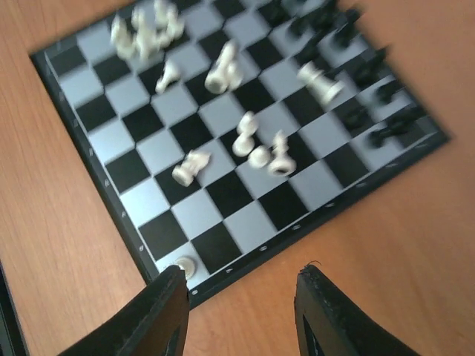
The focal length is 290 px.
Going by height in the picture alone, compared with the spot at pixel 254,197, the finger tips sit lower.
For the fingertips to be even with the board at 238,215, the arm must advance 13.0 cm.
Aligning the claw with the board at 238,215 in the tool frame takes 0.3 cm to the left and 5.9 cm down.
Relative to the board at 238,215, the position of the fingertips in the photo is lower.
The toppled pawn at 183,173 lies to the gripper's left.
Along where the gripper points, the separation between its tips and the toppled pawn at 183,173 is 13.7 cm.
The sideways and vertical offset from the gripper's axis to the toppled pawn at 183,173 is 4.6 cm to the left and 2.6 cm down.
